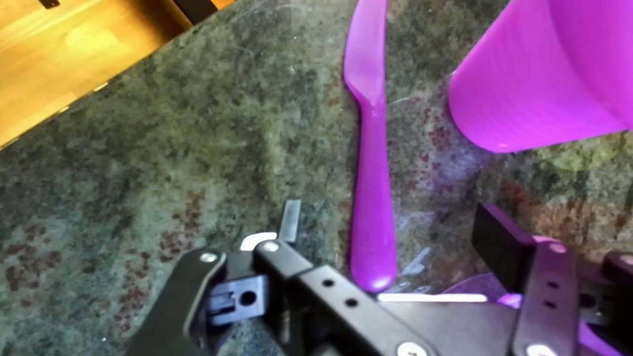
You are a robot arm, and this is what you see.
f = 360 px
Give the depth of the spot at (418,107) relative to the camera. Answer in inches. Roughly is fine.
8 in
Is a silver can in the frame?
No
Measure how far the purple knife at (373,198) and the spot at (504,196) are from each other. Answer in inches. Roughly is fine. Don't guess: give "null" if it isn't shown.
3 in
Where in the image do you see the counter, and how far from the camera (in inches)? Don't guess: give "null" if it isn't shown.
(222,124), 7 in
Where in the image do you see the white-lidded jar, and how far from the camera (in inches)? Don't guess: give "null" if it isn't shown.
null
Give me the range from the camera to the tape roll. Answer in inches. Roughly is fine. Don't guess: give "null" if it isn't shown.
null
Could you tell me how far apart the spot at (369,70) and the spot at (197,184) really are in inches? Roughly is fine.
4 in
